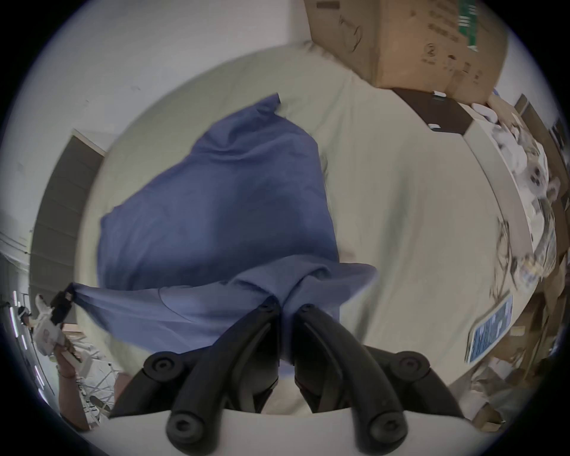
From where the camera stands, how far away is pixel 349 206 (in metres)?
0.203

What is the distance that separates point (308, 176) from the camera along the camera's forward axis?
22.2 cm

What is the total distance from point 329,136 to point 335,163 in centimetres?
5.9

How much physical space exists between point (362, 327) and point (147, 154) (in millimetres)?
633

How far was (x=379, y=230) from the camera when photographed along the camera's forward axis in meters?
0.187

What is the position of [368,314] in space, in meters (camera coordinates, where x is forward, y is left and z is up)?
(0.163, -0.096, -0.099)

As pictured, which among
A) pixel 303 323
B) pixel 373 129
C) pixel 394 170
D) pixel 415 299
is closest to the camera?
pixel 303 323

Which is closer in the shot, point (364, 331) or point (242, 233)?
point (364, 331)

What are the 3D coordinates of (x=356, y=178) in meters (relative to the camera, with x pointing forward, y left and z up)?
(0.212, -0.098, 0.069)

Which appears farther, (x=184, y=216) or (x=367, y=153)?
(x=184, y=216)

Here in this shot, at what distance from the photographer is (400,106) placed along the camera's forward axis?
9.42 inches

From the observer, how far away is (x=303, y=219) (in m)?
0.206

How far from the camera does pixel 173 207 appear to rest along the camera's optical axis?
27.0cm

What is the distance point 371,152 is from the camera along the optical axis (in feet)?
0.721

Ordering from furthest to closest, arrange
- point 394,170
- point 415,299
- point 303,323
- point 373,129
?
1. point 373,129
2. point 394,170
3. point 415,299
4. point 303,323

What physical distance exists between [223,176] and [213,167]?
0.033 meters

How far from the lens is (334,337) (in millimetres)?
61

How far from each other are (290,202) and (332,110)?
0.684 ft

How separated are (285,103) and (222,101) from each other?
0.196 m

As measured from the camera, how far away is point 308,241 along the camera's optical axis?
0.648 ft

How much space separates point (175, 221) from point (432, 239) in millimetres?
406

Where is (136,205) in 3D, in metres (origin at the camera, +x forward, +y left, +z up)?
(0.294, 0.349, 0.053)

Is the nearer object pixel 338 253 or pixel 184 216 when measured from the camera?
pixel 338 253
